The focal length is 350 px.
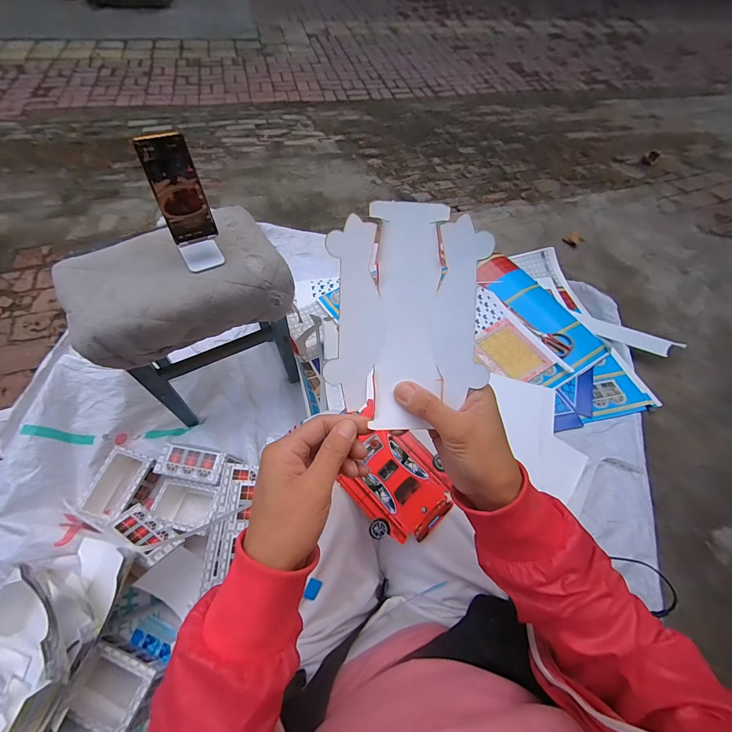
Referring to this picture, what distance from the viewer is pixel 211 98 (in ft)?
7.250

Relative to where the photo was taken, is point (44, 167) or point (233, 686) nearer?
point (233, 686)

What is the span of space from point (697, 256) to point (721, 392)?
23.35 inches

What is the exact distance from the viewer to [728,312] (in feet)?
3.613

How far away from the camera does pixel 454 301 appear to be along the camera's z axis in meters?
0.282

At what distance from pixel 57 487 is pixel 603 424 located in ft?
4.344

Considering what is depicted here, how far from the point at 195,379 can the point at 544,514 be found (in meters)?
0.933

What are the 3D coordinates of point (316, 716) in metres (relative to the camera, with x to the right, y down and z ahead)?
(-0.047, 0.335, 0.334)

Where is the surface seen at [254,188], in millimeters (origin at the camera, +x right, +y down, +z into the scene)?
(-486, -778, 1529)

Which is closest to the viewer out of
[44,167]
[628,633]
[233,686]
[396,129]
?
[233,686]

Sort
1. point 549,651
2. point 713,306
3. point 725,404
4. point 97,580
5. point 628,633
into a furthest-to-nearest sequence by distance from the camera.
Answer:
point 713,306 → point 725,404 → point 97,580 → point 549,651 → point 628,633

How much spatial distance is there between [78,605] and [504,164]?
2.178 m

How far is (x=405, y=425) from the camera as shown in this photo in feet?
0.933

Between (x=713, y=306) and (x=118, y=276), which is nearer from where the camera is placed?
(x=118, y=276)

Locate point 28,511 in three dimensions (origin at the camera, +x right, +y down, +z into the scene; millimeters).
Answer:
(-708, 306, 735)

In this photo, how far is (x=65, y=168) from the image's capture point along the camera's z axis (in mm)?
1605

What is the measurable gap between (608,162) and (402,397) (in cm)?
202.9

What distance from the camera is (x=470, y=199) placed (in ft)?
4.948

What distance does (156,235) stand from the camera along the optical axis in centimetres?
65.1

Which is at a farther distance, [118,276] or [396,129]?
[396,129]

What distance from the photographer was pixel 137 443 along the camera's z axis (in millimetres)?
862

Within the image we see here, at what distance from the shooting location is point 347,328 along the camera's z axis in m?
0.284

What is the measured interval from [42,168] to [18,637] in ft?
6.158
